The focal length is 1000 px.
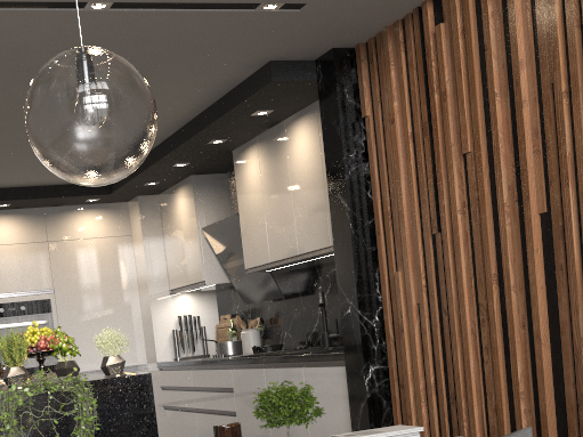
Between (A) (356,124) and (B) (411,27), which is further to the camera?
(A) (356,124)

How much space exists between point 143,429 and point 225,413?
1718 mm

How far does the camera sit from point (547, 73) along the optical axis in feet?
13.1

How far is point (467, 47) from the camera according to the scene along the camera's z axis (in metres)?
4.41

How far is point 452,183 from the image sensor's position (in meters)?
4.53

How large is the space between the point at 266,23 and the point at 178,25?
400 mm

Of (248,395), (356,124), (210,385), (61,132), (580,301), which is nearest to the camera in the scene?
(61,132)

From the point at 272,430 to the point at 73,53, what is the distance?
4710 mm

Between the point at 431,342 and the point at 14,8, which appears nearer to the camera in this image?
the point at 14,8

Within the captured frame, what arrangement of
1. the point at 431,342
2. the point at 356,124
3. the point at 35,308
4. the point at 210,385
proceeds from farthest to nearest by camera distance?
1. the point at 35,308
2. the point at 210,385
3. the point at 356,124
4. the point at 431,342

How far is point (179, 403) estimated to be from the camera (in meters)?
7.88

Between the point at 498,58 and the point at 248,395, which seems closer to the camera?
the point at 498,58

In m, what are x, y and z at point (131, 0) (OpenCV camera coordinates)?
(-0.63, -0.83, 4.15)

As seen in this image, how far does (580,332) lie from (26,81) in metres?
2.90

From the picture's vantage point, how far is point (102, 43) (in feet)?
15.2

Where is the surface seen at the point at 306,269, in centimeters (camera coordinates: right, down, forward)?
(10, 36, 703)

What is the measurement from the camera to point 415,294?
4.85 m

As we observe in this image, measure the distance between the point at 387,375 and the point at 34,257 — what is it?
4.22 meters

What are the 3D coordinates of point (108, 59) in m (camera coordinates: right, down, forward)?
(-0.31, -0.27, 1.79)

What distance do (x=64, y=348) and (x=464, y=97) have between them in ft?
7.94

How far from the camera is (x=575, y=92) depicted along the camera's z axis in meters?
3.83

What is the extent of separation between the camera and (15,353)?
5.23 meters

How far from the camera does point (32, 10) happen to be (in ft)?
13.4
